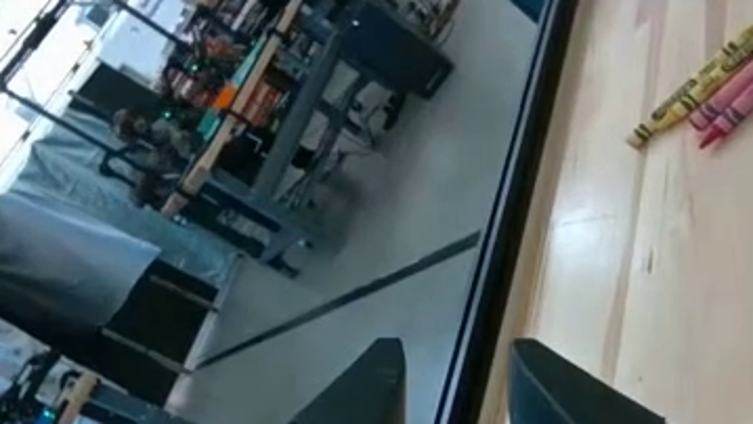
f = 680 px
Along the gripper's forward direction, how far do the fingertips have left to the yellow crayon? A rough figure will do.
270 millimetres
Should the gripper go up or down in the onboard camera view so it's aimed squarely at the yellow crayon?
Up
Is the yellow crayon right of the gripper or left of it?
Right
